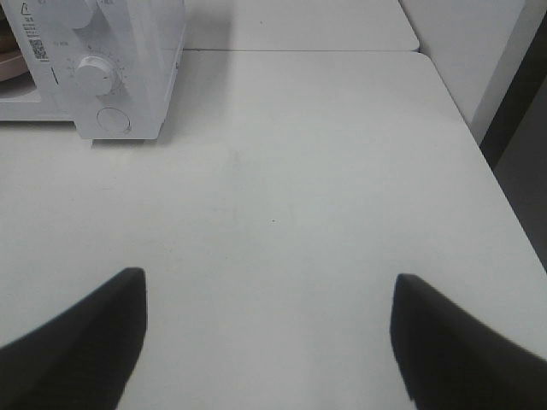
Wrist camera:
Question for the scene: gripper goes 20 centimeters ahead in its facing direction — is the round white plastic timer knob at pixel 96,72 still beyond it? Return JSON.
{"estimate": true}

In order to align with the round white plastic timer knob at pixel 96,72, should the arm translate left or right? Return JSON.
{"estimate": "left"}

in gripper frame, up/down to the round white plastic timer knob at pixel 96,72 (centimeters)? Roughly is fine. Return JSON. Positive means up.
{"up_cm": 3}

